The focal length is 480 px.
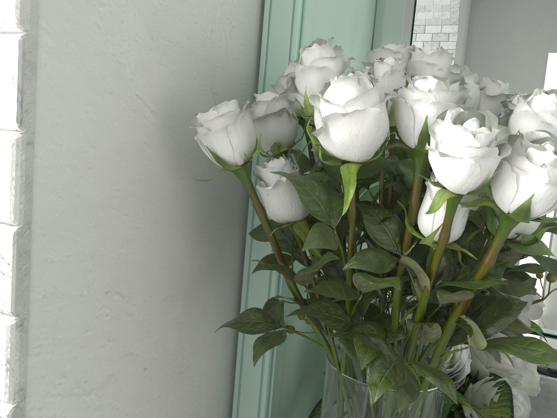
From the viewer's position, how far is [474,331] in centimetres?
39

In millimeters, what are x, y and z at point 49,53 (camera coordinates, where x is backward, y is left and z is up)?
(-348, 165, 98)

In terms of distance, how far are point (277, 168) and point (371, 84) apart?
5.0 inches

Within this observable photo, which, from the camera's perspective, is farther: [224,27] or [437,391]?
[224,27]

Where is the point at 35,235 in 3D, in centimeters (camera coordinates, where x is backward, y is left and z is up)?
(-35, 18, -3)

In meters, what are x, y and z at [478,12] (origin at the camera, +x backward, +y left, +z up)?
(-0.94, -0.39, 0.34)

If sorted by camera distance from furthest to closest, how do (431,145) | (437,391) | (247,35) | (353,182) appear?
(247,35), (437,391), (353,182), (431,145)

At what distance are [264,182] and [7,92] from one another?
22 cm

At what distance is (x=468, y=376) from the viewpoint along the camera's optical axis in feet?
2.41

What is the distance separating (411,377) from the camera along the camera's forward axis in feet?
1.41

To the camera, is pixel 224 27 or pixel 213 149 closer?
pixel 213 149

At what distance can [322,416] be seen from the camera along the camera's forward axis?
1.74 ft

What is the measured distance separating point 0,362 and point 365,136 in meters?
0.32

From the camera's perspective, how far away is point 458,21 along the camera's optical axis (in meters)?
0.95

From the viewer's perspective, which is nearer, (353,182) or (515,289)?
(353,182)

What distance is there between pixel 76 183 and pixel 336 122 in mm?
211

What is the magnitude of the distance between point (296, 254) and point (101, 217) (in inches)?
8.7

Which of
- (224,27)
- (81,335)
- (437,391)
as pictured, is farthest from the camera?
(224,27)

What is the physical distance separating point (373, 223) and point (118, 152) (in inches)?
9.3

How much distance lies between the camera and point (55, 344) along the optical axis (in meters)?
0.38

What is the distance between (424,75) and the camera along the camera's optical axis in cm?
46

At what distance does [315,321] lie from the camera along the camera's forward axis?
480mm

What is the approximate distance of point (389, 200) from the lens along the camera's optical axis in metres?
0.51
